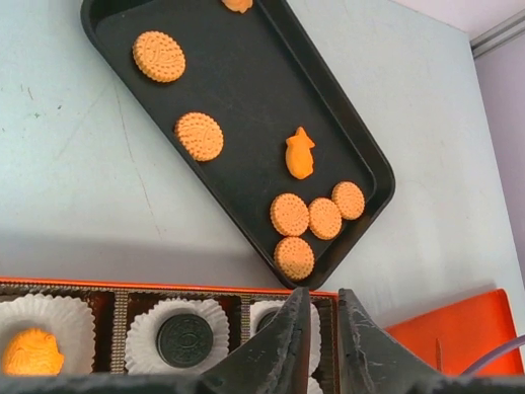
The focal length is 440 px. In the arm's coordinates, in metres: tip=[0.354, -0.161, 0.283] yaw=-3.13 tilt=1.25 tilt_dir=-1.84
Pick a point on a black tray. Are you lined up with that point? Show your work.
Black tray: pixel (241, 101)
Where the gripper would land if lowered vertically: (124, 334)
Offset right in the image ≈ 0.098 m
Offset up in the image ≈ 0.253 m
Image right, in the arm's axes = (cos(yaw), sin(yaw)) = (cos(-3.13), sin(-3.13)) = (-1.000, -0.012)
Image up, in the arm's axes = (-sin(yaw), cos(yaw)) = (0.012, -1.000)
Move = offset right × image right + offset up × image up = 0.098 × (-1.000, -0.012) + 0.253 × (0.012, -1.000) = (-0.095, -0.254) m
Goal = tip + move = (0.354, -0.161) + (-0.095, -0.254) = (0.259, -0.415) m
Length of the move = √((-0.095)² + (-0.254)²) = 0.271 m
Lined up (within 0.02 m)? 0.271 ≥ 0.02, so no
